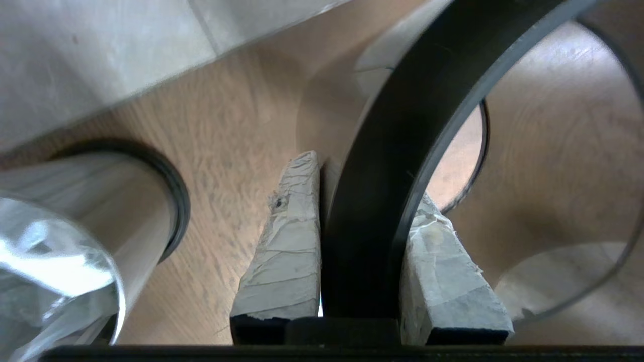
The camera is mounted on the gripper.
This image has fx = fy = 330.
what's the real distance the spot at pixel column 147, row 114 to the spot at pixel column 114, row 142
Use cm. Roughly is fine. 7 cm
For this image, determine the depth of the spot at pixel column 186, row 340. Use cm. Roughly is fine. 61 cm
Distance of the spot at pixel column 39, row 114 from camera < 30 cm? No
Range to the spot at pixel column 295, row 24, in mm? 580 mm
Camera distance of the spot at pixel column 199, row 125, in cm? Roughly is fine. 56 cm
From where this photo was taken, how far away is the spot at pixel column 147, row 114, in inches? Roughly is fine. 21 in
